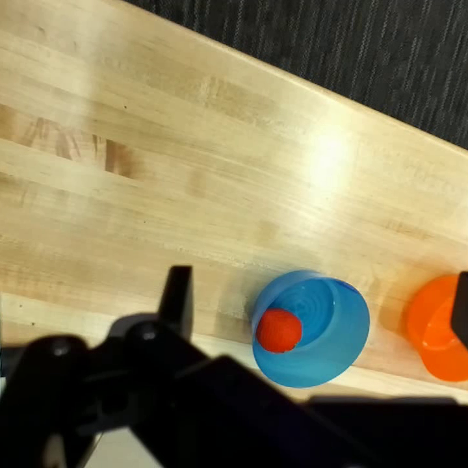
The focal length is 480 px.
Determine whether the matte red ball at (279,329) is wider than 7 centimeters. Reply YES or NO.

NO

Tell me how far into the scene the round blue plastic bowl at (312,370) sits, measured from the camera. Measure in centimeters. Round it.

Approximately 49 centimeters

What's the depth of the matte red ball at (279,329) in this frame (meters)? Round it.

Approximately 0.45 meters

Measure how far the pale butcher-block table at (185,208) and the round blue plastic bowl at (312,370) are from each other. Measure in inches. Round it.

Approximately 8 inches

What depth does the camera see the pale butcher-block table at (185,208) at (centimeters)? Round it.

Approximately 43 centimeters

